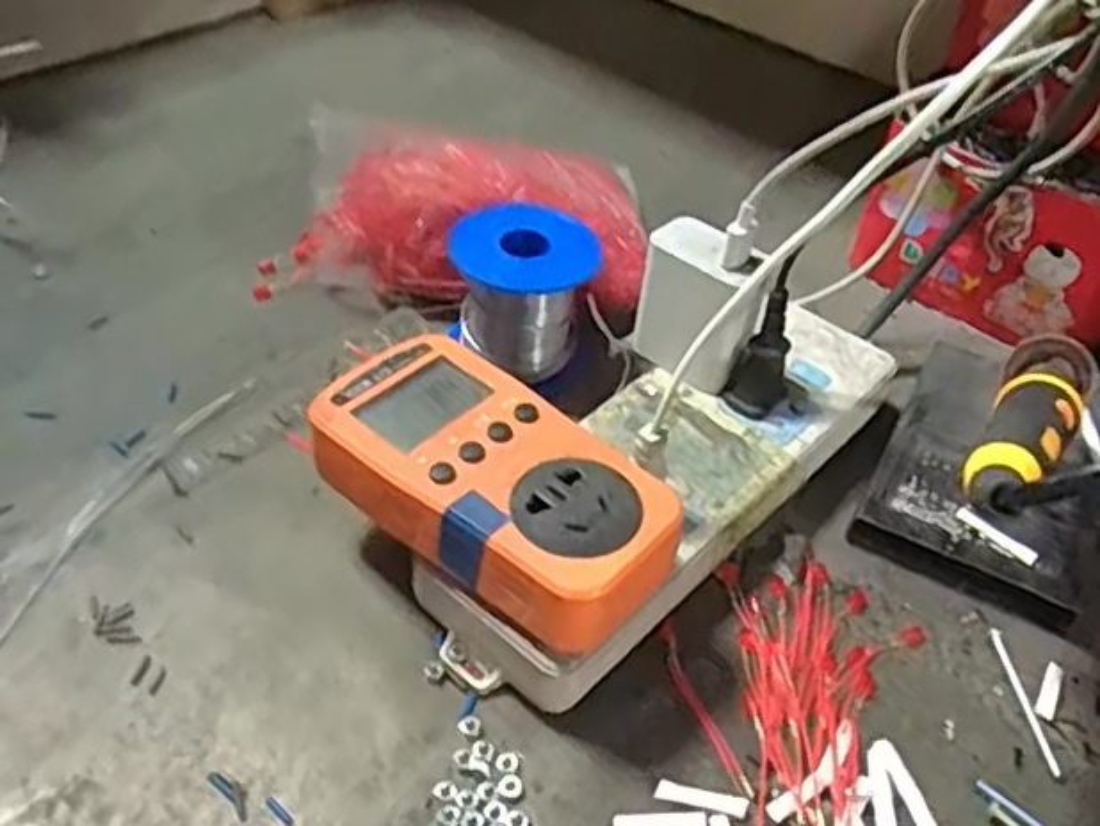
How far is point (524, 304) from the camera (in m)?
0.43
